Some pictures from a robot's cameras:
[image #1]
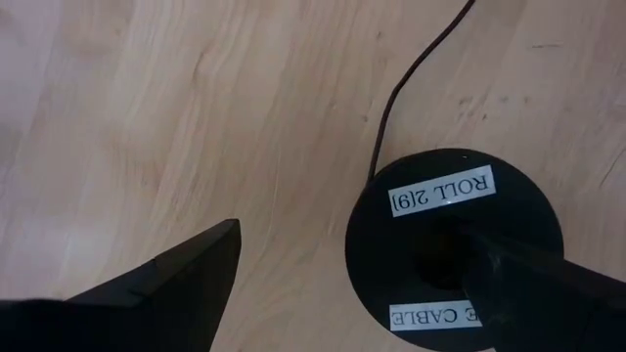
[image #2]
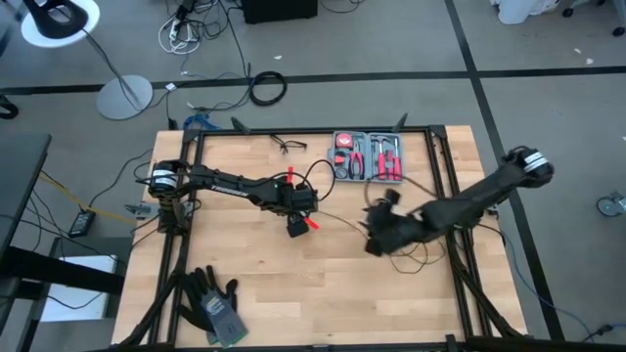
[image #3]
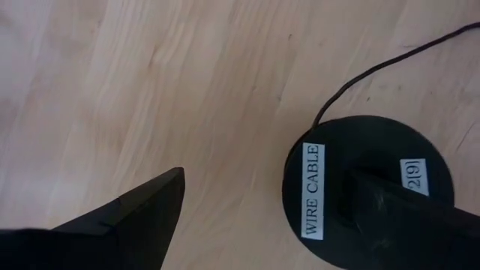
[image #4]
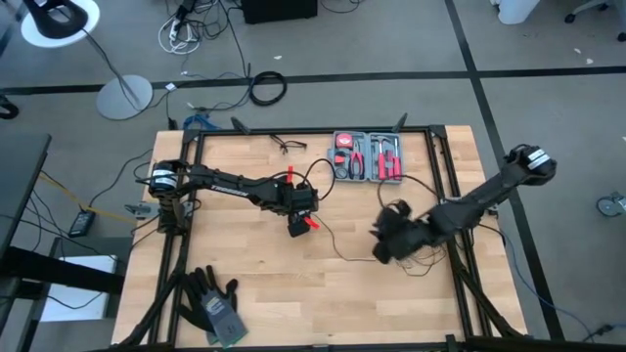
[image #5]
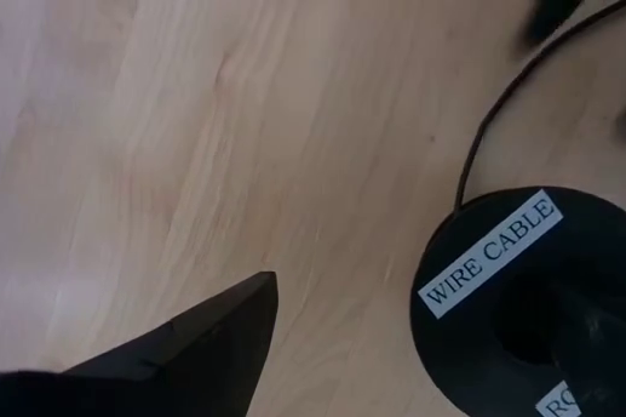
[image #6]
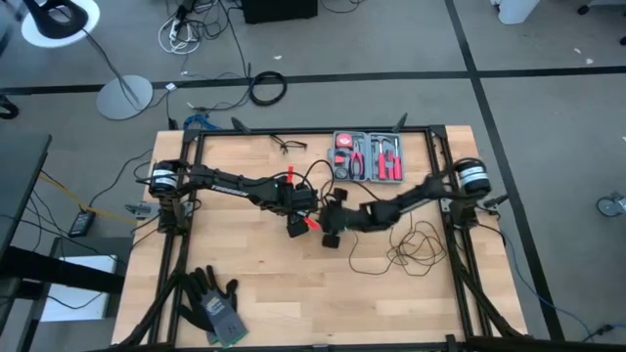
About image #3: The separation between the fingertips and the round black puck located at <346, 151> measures 0.038 m.
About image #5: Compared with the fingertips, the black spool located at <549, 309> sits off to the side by 0.035 m right.
